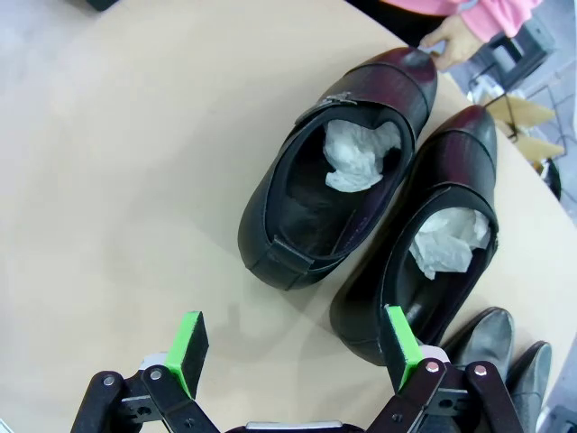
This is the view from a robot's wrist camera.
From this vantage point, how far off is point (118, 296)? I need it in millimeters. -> 236
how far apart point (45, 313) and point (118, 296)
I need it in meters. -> 0.08
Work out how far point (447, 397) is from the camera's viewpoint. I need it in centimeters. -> 8
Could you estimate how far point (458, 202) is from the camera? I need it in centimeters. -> 19
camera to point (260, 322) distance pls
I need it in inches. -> 10
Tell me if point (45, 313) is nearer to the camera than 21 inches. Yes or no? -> yes
